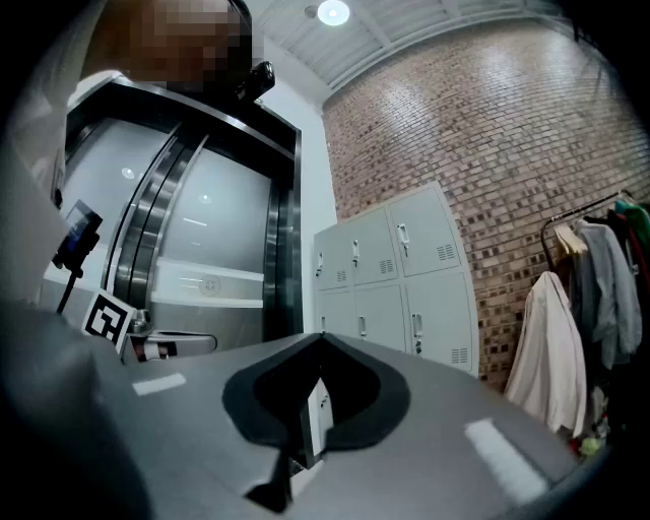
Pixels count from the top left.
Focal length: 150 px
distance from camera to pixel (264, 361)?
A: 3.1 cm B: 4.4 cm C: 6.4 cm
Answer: C: 6.4 cm
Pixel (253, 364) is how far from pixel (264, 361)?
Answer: 0.6 cm
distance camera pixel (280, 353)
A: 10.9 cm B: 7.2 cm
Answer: B: 7.2 cm
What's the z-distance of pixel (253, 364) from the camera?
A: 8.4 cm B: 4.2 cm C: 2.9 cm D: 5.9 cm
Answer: D: 5.9 cm
